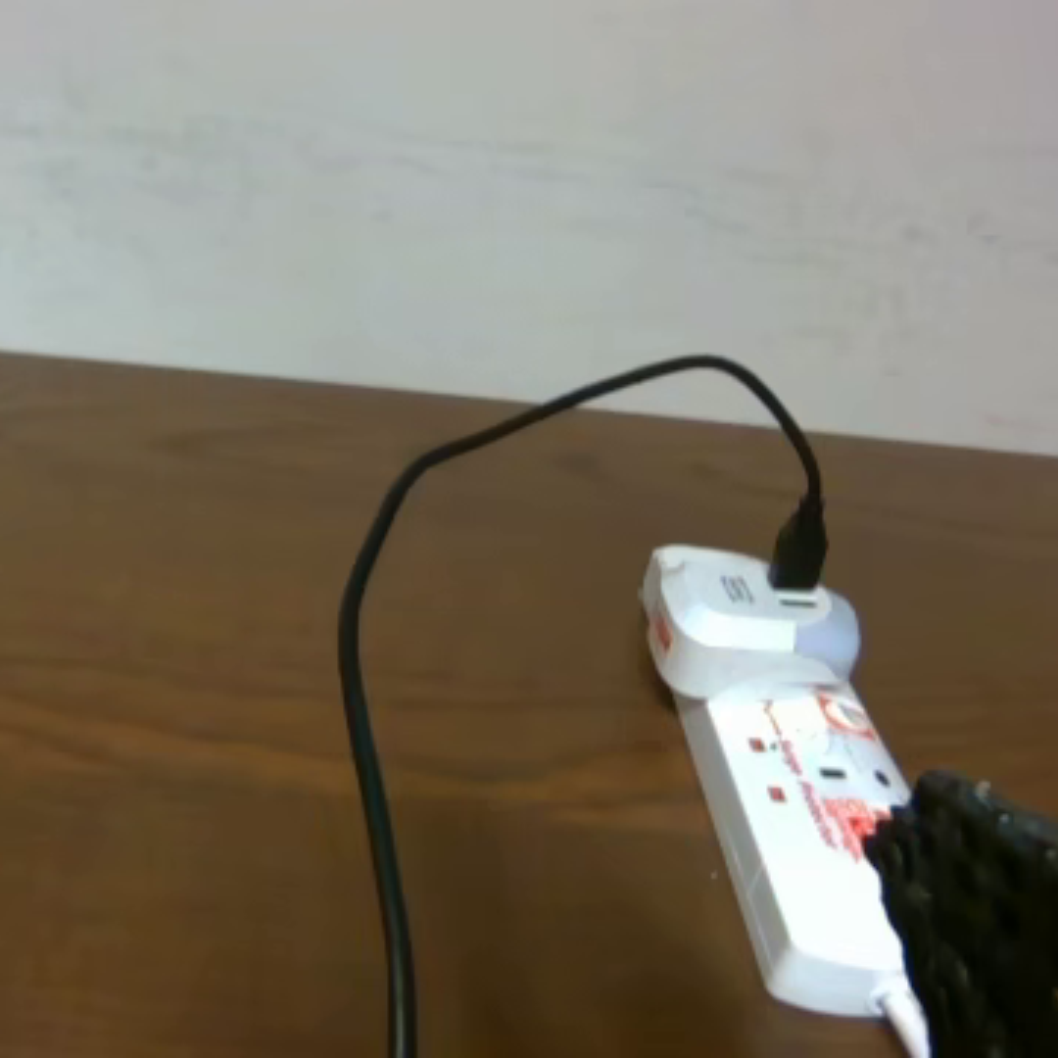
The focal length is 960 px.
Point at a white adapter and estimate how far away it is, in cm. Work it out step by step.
Pixel: (750, 645)
Endpoints: (716, 818), (893, 765)
Size in the image = √((893 − 716)² + (818 − 765)²) = 185 px
Real size ≈ 6.6 cm
Depth = focal length × real size ÷ size in the image = 960 × 6.6 ÷ 185 = 34.2 cm
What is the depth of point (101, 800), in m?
0.313
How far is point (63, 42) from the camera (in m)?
0.530
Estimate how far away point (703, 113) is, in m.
0.537
